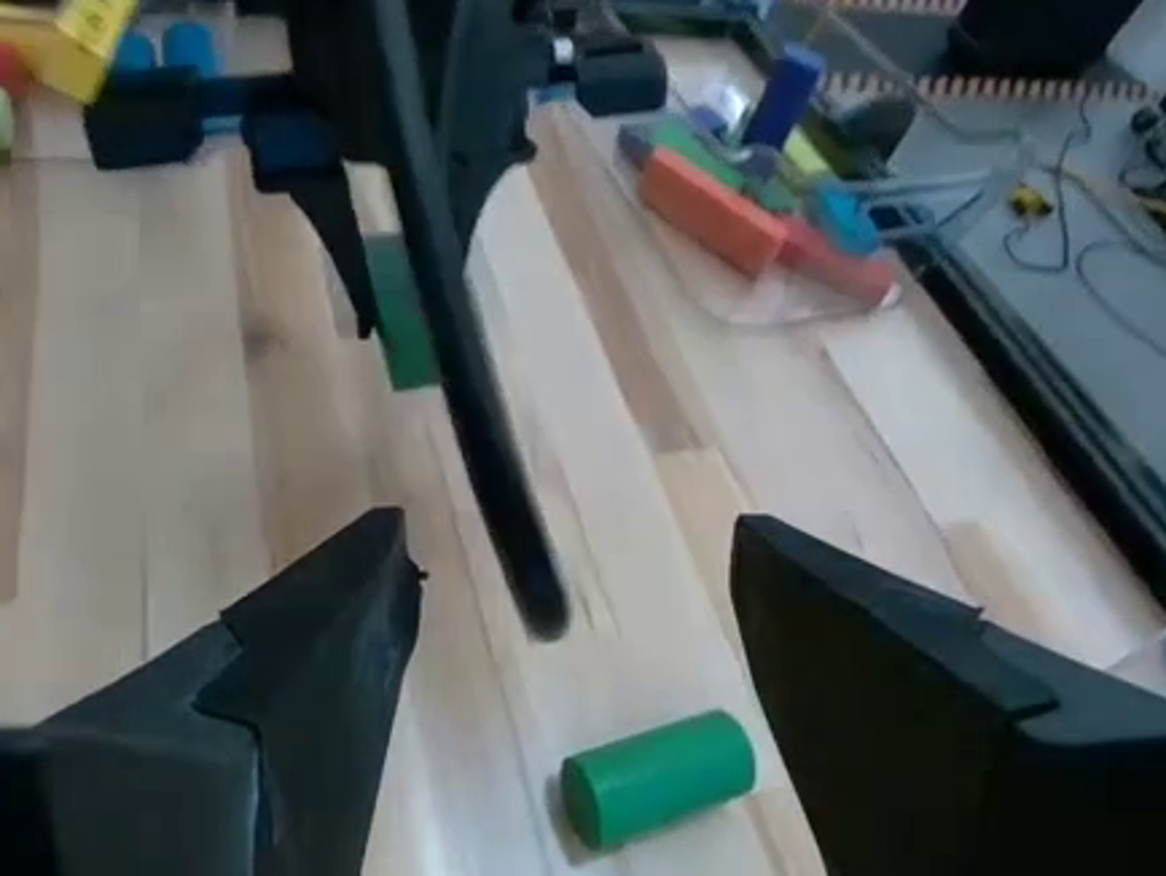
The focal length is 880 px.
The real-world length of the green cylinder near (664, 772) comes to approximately 66 mm.
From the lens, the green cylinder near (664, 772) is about 285 mm away.
